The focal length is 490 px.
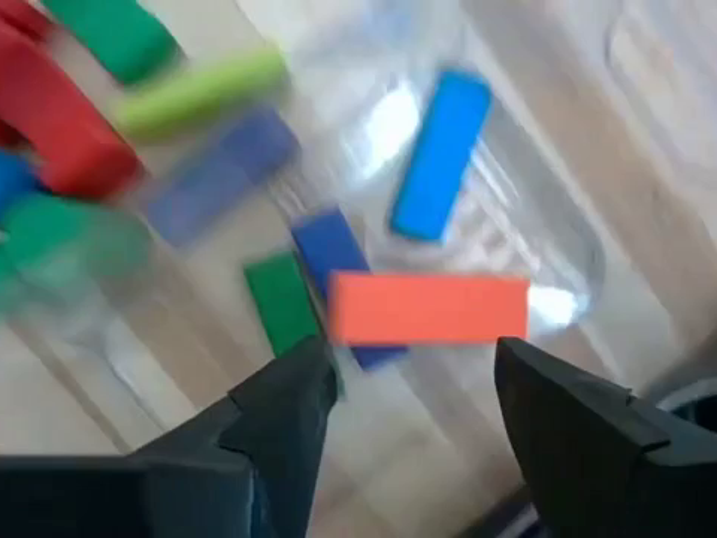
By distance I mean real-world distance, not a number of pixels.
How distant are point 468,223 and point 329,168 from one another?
7.4 cm

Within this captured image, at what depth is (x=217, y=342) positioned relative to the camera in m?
0.24

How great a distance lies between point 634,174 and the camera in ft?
0.80

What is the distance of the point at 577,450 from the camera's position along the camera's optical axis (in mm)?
71

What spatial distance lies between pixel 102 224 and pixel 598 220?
23.0 cm

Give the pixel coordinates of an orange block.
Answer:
(430, 305)

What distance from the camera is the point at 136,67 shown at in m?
0.21

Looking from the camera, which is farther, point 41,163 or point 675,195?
point 675,195

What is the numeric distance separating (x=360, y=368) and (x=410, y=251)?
0.207ft

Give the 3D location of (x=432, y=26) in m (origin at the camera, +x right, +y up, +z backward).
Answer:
(0.036, 0.118, -0.233)

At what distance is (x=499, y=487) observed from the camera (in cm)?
25.1

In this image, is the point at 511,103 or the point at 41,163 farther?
the point at 511,103

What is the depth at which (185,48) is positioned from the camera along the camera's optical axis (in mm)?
227

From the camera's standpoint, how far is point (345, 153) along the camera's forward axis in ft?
0.77

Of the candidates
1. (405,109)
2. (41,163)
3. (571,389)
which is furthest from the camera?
(405,109)

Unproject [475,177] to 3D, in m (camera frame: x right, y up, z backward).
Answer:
(0.059, 0.046, -0.239)

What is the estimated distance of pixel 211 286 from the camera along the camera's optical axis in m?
0.23

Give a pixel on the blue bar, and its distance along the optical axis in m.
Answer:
[441,150], 0.223 m

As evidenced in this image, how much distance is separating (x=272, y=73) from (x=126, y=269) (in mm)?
115
